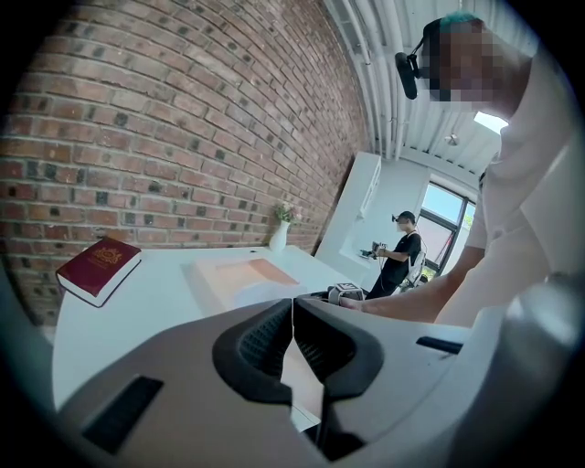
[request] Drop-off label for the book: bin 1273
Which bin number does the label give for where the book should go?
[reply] The label says the book should go in bin 1273.
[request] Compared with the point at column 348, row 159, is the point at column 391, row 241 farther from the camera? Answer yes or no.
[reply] Yes
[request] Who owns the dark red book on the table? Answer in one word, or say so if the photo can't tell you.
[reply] Unknown
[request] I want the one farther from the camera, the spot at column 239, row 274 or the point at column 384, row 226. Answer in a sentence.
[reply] It would be the point at column 384, row 226.
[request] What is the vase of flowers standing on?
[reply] The vase of flowers is standing on the white table.
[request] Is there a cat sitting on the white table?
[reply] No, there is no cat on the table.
